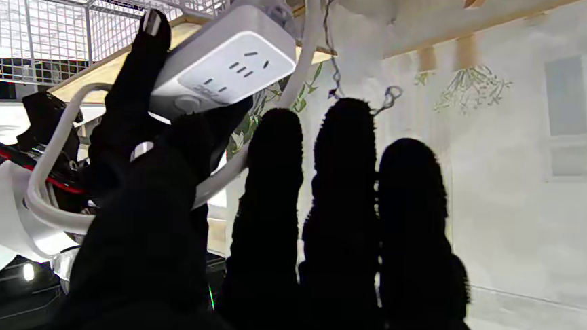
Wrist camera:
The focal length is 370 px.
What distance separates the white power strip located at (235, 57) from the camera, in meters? 0.217 m.
